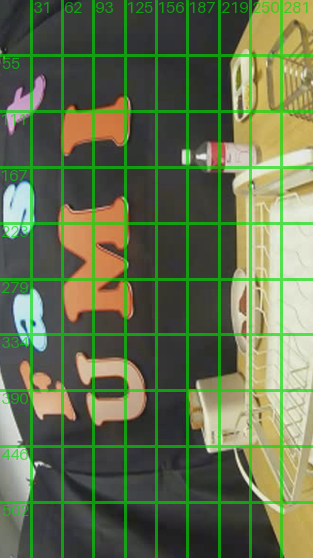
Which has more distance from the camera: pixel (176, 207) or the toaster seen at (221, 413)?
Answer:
Pixel (176, 207)
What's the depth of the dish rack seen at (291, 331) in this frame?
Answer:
438mm
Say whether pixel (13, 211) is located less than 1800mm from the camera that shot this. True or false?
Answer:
True
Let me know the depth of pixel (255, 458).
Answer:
668mm
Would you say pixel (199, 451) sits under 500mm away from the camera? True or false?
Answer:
False
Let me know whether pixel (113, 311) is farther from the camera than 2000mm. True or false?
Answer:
False
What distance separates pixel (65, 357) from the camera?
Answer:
960mm
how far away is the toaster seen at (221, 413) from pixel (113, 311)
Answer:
463mm
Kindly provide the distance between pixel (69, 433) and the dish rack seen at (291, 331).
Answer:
1017mm
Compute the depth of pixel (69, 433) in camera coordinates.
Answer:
1038mm
